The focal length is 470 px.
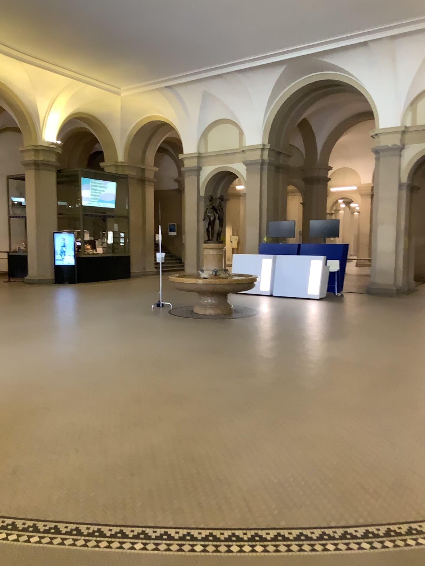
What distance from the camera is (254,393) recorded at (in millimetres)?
4750

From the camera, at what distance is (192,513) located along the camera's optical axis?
2709mm

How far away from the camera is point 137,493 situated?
292 centimetres

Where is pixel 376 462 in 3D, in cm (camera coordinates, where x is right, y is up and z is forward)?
(117, -132, 334)

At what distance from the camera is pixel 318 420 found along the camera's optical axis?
4.09 metres

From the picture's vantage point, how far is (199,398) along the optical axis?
15.2 feet

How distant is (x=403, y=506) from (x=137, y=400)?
2.55 metres

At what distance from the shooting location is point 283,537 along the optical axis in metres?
2.48

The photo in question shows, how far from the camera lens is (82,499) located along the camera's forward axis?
2.84 m

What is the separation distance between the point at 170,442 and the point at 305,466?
1039mm

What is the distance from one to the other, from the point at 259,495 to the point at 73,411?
204 cm

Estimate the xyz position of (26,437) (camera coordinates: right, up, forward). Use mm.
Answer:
(-1450, -1263, 3682)

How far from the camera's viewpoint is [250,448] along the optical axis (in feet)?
11.6

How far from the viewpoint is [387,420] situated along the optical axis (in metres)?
4.08

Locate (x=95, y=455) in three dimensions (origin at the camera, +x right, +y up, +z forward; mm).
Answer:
(-842, -1294, 3400)
